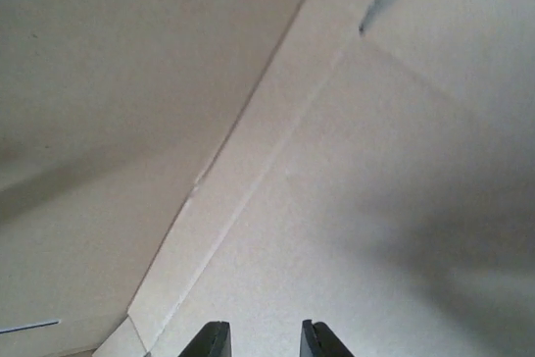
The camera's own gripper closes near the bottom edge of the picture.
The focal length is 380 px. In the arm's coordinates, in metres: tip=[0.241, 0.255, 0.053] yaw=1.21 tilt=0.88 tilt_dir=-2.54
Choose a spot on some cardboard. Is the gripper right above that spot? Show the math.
Cardboard: pixel (381, 199)
Where the gripper would land: (356, 313)
Error right in the picture ≈ 0.010 m
Error up in the picture ≈ 0.037 m
Picture right, in the arm's axes = (cos(yaw), sin(yaw)) = (cos(1.21), sin(1.21)) = (0.353, 0.936)
Picture up, in the arm's axes = (-sin(yaw), cos(yaw)) = (-0.936, 0.353)
Move = error right × picture right + error up × picture up = 0.010 × (0.353, 0.936) + 0.037 × (-0.936, 0.353) = (-0.031, 0.022) m
Target = tip + move = (0.241, 0.255) + (-0.031, 0.022) = (0.210, 0.277) m
Distance to move = √((-0.031)² + 0.022²) = 0.038 m
Lined up (within 0.02 m)? 0.038 ≥ 0.02, so no
